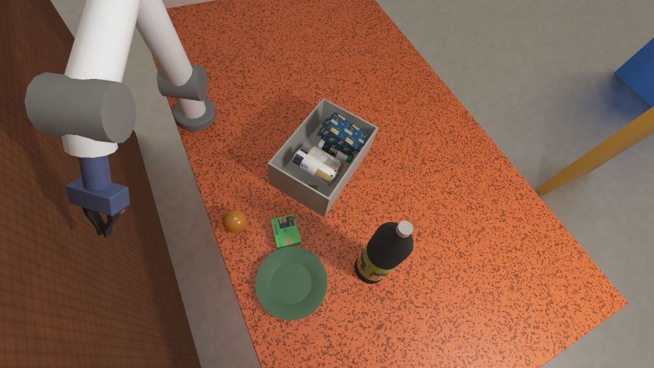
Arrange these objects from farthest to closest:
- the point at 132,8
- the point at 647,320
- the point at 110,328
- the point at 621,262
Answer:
the point at 621,262 → the point at 647,320 → the point at 110,328 → the point at 132,8

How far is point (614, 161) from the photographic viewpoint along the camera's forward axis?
2146 mm

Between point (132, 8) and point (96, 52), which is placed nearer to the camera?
point (96, 52)

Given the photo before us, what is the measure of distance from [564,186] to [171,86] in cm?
219.5

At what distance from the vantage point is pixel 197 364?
1.29 meters

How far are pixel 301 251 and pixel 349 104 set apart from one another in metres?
0.59

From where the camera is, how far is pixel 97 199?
1.940ft

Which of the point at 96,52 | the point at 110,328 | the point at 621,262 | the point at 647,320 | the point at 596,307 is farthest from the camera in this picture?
the point at 621,262

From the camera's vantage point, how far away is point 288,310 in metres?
0.83

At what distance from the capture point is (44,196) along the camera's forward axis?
63.9cm

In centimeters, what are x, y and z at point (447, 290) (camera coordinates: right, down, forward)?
(33.7, 29.6, 91.2)

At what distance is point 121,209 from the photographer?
622 mm

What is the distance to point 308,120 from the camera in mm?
1005

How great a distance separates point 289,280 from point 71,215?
520 mm

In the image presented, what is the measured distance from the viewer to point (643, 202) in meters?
2.01

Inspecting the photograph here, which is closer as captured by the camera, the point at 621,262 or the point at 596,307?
the point at 596,307

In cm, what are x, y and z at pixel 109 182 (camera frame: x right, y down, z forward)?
(-40.3, -0.3, 60.4)

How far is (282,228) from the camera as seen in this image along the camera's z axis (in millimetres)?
917

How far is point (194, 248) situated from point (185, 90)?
0.89 meters

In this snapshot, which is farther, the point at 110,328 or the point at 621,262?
the point at 621,262

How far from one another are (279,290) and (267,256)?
0.09 metres

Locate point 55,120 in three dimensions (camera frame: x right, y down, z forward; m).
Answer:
(-0.411, -0.097, 0.495)

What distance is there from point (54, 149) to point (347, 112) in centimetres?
75.8
